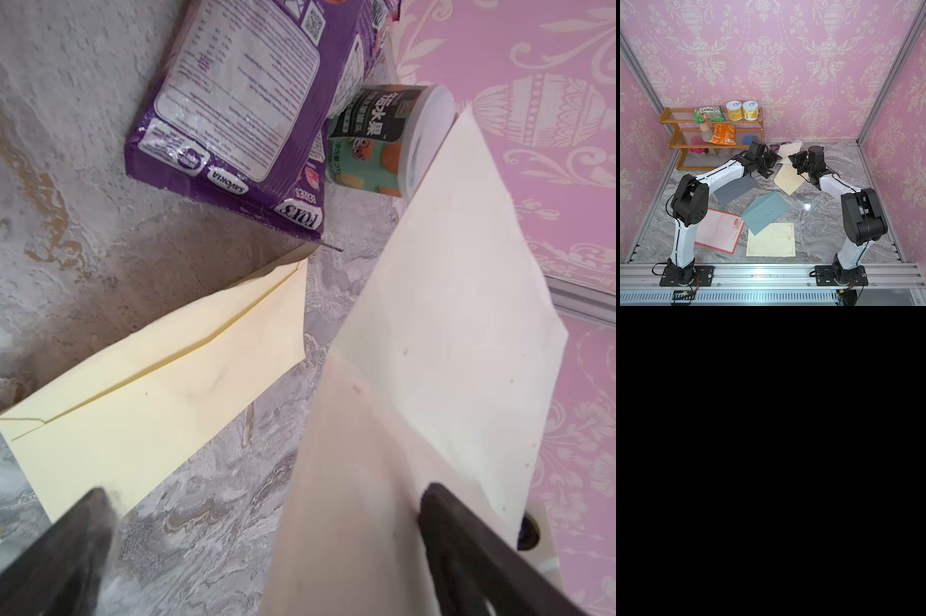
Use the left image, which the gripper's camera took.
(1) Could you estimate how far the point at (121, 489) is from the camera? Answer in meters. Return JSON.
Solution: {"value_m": 0.200}
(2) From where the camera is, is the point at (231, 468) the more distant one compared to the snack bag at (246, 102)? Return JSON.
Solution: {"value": true}
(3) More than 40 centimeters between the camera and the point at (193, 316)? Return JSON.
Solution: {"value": false}
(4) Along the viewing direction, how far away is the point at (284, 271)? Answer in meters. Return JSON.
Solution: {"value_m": 0.270}
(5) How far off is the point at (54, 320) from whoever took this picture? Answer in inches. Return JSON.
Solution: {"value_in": 5.5}
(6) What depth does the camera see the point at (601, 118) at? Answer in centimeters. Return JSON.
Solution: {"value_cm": 31.6}
